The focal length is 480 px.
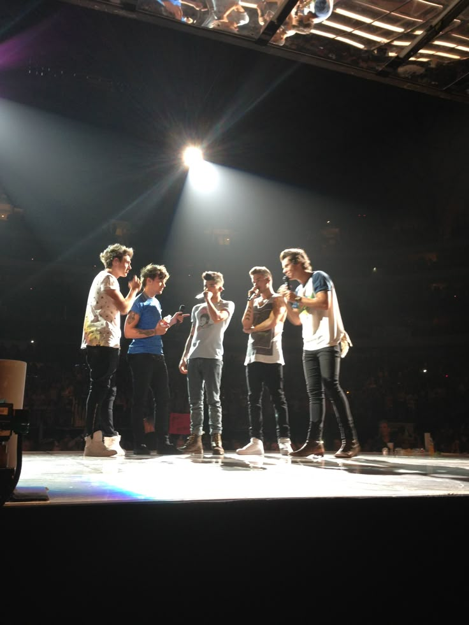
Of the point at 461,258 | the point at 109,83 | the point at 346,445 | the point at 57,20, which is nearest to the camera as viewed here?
the point at 346,445

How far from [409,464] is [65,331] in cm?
887

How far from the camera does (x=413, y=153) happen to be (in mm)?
9930

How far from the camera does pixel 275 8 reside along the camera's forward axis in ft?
7.86

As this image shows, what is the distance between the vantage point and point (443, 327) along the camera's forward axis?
39.9ft

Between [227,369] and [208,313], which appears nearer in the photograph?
[208,313]

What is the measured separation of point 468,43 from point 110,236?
10.1 metres

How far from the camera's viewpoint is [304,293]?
11.3ft

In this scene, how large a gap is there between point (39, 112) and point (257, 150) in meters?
3.75

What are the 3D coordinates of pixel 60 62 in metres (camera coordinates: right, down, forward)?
(-2.01, -2.90, 5.52)

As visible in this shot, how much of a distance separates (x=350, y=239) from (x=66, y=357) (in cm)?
826

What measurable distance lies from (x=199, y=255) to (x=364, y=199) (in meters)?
4.57

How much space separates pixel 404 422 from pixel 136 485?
9.66 metres

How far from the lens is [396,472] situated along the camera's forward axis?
7.76 feet

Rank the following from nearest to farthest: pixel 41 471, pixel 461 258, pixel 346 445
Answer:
pixel 41 471 < pixel 346 445 < pixel 461 258

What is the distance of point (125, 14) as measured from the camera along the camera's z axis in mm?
2453

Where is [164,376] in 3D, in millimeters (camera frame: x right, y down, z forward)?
(-547, 500, 3738)

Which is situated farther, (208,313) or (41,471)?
(208,313)

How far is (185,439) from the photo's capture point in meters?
7.62

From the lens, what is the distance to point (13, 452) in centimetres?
132

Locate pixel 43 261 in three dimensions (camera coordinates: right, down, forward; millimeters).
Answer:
(-4456, -1186, 11094)

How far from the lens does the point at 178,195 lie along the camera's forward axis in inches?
496

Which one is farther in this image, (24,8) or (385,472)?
(24,8)
